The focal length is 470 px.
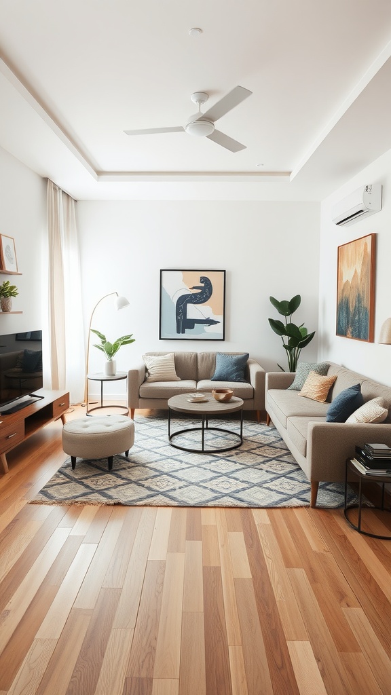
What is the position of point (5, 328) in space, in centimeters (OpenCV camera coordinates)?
(-186, -18, 457)

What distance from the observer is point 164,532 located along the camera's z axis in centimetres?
280

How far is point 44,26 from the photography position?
262 centimetres

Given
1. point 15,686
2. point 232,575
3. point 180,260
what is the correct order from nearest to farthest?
point 15,686 < point 232,575 < point 180,260

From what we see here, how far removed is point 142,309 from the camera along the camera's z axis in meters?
6.51

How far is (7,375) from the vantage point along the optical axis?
4.03m

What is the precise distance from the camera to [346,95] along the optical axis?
11.0 feet

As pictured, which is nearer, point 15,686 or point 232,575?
point 15,686

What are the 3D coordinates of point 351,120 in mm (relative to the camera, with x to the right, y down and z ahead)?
(1171, -1700, 3492)

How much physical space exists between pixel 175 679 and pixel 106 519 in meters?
1.38

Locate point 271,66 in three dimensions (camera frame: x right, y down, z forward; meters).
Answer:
(0.49, -1.83, 3.03)

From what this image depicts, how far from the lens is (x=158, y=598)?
7.08 feet

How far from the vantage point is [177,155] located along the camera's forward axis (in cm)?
479

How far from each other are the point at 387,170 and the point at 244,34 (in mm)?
2023

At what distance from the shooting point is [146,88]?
131 inches

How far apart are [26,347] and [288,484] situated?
2693 millimetres

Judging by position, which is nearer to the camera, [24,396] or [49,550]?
[49,550]

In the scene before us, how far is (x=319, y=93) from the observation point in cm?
337

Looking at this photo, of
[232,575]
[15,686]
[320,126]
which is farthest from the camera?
[320,126]

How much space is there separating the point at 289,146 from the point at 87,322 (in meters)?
3.54

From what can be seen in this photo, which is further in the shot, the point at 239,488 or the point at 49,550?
the point at 239,488

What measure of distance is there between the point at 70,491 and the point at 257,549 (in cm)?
147

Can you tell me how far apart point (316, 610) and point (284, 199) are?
17.1ft
